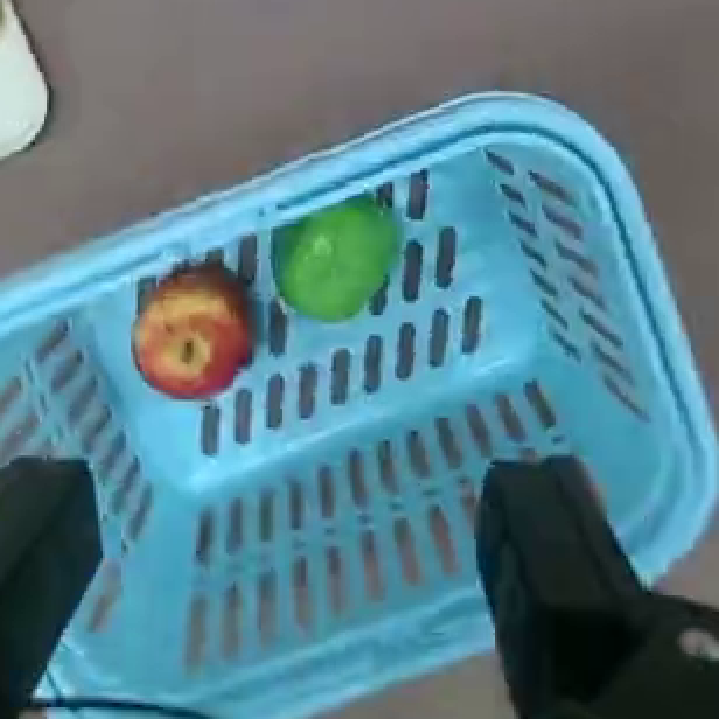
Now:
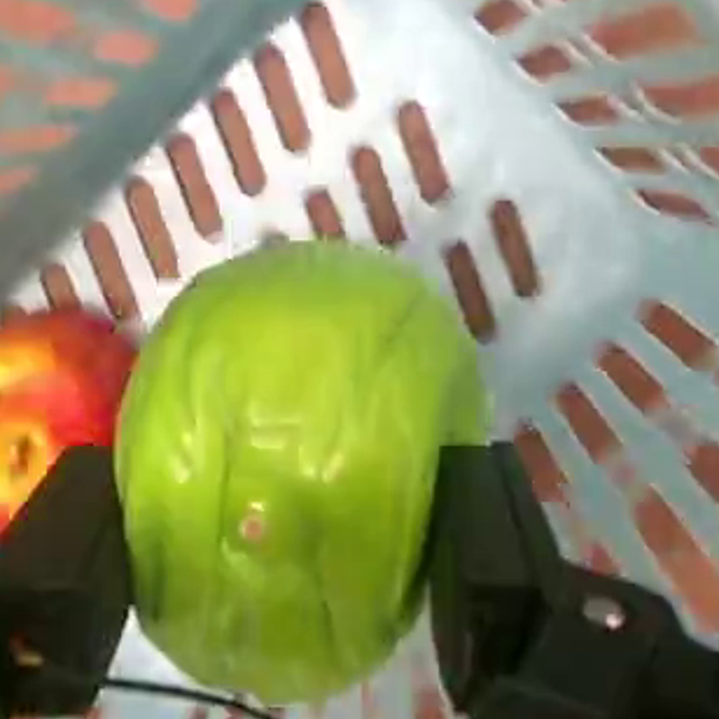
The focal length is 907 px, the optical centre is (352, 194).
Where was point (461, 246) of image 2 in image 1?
[443, 314]
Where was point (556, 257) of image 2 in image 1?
[490, 338]
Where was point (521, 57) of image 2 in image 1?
[520, 241]
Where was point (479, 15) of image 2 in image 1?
[508, 210]
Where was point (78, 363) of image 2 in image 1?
[237, 314]
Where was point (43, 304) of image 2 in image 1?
[201, 261]
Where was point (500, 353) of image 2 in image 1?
[440, 377]
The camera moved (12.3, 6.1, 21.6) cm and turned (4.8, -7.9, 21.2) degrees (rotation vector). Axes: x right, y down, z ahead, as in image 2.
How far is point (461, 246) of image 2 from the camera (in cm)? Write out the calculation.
Same point in image 1: (443, 314)
Lens distortion: small
Corrected for the turn = (443, 314) rotated by (-4.8, 7.9, -21.2) degrees = (625, 329)
Parallax in x = 625 − 461 = 164 px
Pixels from centre = 625 − 352 = 273 px
Depth = (focal length × move right − pixels from centre × move ahead) / parallax = (907 × 12.3 − 273 × 21.6) / 164 = (11156.1 − 5896.8) / 164 = 5259.3 / 164 = 32.1 cm
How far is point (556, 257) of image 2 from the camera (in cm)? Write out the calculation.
Same point in image 1: (490, 338)
Lens distortion: small
Corrected for the turn = (490, 338) rotated by (-4.8, 7.9, -21.2) degrees = (682, 335)
Parallax in x = 682 − 556 = 126 px
Pixels from centre = 682 − 352 = 330 px
Depth = (focal length × move right − pixels from centre × move ahead) / parallax = (907 × 12.3 − 330 × 21.6) / 126 = (11156.1 − 7128) / 126 = 4028.1 / 126 = 32.0 cm
